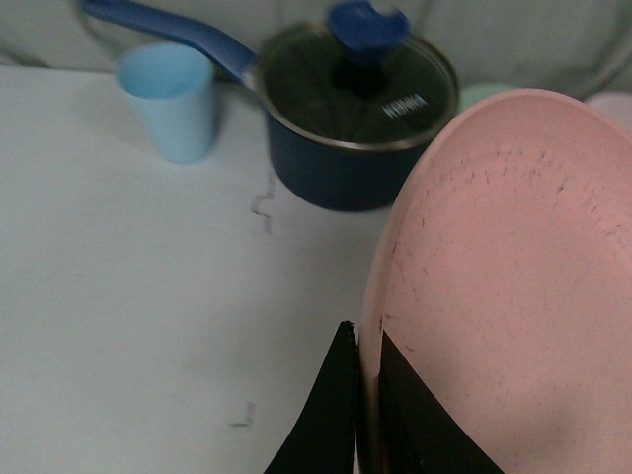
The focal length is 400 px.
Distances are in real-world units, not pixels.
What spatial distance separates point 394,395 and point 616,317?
0.155m

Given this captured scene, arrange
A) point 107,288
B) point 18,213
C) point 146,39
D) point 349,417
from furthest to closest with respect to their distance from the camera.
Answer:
point 146,39 > point 18,213 > point 107,288 > point 349,417

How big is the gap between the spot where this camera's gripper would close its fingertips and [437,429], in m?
0.039

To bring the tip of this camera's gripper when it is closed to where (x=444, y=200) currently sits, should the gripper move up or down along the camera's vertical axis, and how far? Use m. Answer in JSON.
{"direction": "up", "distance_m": 0.037}

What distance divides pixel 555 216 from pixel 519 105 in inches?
2.18

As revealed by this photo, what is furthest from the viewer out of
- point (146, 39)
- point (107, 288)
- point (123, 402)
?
point (146, 39)

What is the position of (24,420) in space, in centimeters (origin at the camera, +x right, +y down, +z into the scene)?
(-19.4, 11.8, 25.9)

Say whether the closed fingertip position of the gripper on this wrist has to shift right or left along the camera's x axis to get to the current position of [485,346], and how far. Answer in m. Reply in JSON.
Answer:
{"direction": "right", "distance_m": 0.050}

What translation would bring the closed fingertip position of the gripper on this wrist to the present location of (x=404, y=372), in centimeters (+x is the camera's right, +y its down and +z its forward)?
(0.9, 0.5, -2.3)

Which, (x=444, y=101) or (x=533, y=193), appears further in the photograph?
(x=444, y=101)

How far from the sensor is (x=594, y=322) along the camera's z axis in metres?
0.166

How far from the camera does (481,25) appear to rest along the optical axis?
36.0 centimetres

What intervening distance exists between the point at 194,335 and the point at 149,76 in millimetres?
230

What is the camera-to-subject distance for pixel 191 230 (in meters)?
0.342

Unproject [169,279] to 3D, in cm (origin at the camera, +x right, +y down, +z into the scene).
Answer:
(-11.7, 3.0, 31.6)

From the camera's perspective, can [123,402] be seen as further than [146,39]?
No

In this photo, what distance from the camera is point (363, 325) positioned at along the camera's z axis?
8.7 cm

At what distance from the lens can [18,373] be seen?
0.900 feet

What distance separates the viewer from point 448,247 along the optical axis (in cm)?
13.9

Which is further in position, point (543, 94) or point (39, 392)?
point (39, 392)

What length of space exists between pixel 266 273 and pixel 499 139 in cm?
21.4

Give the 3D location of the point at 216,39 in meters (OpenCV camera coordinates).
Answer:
(-0.086, -0.177, 0.342)

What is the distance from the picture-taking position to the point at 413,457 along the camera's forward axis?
6.2cm

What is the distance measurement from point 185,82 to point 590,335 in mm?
355

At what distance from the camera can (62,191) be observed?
1.169ft

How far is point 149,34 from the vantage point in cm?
37.7

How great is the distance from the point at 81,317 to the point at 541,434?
30.3 cm
